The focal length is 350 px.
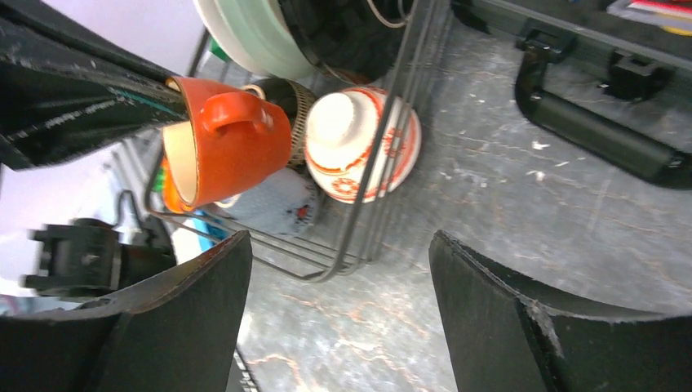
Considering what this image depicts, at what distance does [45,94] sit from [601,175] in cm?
33.3

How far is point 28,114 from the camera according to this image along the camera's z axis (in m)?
0.15

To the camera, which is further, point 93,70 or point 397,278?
point 397,278

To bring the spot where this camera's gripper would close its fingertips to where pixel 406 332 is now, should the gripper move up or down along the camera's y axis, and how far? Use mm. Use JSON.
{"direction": "down", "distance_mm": 99}

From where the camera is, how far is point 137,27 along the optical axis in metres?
0.56

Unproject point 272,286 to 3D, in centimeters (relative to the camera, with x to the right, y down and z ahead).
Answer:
(-7.9, 9.8, 38.9)

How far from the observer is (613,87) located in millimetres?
227

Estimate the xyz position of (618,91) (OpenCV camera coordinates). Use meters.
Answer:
(0.176, -0.068, 0.224)

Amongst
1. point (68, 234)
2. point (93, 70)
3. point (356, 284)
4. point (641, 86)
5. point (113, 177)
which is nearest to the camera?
point (93, 70)

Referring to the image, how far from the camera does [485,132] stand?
30.7 cm

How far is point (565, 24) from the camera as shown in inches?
9.26

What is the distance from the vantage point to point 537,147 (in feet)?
0.93

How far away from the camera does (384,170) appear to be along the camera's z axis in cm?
27.2

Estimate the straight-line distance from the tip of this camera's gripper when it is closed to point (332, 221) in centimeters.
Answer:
21.9

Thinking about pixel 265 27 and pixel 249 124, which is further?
pixel 265 27

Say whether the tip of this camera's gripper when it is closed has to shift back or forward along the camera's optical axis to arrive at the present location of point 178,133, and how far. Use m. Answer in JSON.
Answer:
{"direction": "forward", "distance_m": 0.046}

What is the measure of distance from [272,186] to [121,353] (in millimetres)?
250

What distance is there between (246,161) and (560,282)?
233 mm

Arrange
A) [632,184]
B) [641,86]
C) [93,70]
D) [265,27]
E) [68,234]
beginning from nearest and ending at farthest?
1. [93,70]
2. [641,86]
3. [632,184]
4. [265,27]
5. [68,234]

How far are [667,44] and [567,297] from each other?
0.22m

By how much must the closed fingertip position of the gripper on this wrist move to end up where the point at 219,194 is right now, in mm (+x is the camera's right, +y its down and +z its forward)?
(-59, -18, 23)

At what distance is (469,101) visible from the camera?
32.1 centimetres

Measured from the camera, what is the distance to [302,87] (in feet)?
1.23

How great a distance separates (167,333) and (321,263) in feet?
0.95

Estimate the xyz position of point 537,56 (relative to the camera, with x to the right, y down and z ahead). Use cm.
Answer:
(14.0, -10.1, 25.3)

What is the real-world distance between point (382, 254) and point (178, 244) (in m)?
0.27

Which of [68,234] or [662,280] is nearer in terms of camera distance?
[662,280]
